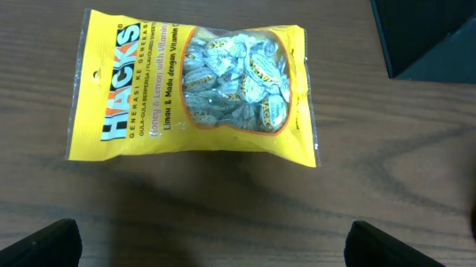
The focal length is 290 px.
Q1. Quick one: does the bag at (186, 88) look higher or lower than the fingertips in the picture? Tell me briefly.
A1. The bag at (186, 88) is higher in the picture.

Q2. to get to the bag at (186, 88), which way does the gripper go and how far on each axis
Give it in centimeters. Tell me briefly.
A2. The bag at (186, 88) is 1.5 centimetres to the left, 1.6 centimetres up and 10.9 centimetres forward.

